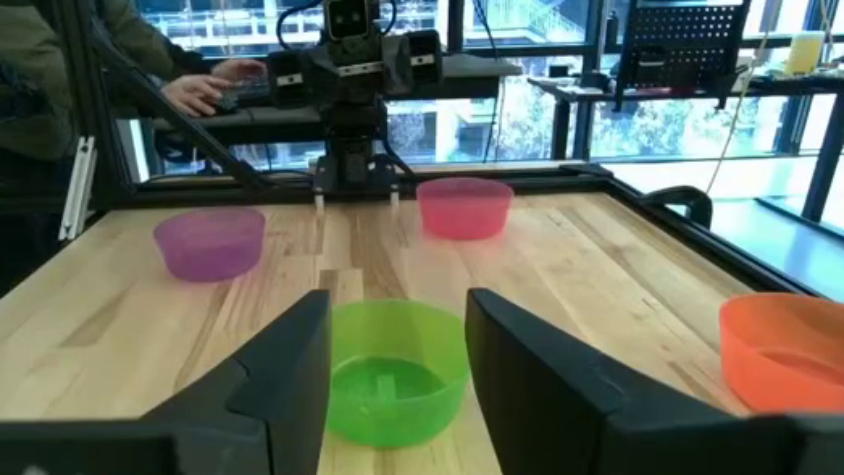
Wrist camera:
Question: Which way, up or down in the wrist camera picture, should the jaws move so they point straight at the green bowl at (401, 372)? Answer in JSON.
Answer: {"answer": "down"}

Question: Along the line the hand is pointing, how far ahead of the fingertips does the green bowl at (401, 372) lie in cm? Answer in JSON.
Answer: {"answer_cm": 22.5}

